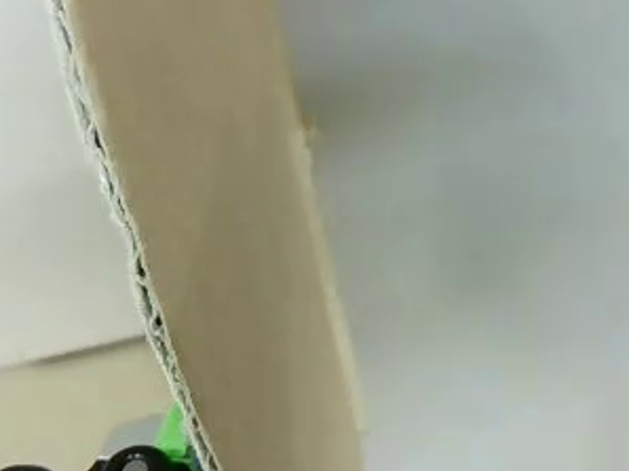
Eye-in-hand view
Operator: What's the z-distance of the point at (570, 457) from the camera (inches)? Round it. Tell me briefly.
Robot: Looks like 15 inches.
Operator: is the point at (570, 374) behind the point at (332, 167) depth-wise
Write 1 for yes and 0 for no.
Robot: 1
Operator: camera to the point at (3, 66) distance pls
Measure in inches. Round it. Tell me briefly.
Robot: 11 inches from the camera.
Operator: Distance of the point at (91, 248) from the lens (inches)? Round it. Tell me briefly.
Robot: Estimated at 12 inches.
Operator: Need depth of the point at (383, 269) from the camera. Measure in inches. Round it. Tell me briefly.
Robot: Estimated at 12 inches.
Operator: Tell me how far into the scene the point at (627, 117) sits, measured from the camera. Measure in inches. Round it. Tell me briefly.
Robot: Roughly 12 inches from the viewpoint.
